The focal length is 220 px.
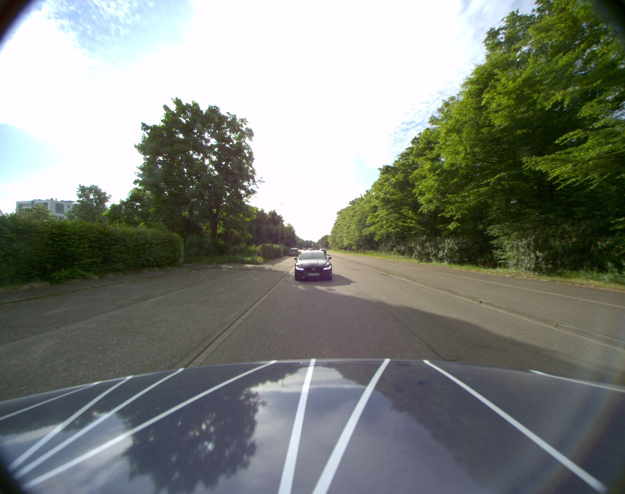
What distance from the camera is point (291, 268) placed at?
61.6ft

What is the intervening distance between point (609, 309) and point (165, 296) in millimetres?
13233

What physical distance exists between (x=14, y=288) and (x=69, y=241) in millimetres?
1962

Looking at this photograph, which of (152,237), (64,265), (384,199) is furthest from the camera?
(384,199)

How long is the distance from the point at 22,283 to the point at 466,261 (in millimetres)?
21554

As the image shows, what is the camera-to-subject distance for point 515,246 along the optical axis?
1061 centimetres

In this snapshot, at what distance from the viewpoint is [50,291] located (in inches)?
279

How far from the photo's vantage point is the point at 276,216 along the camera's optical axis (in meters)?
69.4

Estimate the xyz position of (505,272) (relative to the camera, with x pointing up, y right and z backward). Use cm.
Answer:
(-146, 1229, -1405)

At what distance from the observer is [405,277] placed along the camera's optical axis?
1380 centimetres

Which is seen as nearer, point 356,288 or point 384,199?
point 356,288

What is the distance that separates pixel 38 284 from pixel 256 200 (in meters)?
15.0

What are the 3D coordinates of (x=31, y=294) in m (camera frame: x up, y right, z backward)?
(-1.35, -8.51, -6.62)

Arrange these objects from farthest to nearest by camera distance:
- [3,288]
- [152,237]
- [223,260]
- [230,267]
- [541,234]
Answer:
[223,260], [230,267], [152,237], [541,234], [3,288]

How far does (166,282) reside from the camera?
31.8ft

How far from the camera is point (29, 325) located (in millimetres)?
4448

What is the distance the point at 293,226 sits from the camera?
73177mm

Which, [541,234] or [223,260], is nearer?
[541,234]

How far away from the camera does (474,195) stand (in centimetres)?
1189

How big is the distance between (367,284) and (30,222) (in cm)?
1306

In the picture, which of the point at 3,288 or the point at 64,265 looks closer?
the point at 3,288

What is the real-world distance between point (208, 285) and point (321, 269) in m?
5.29

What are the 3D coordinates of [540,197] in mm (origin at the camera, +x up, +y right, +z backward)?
(2626, 11434, -11038)
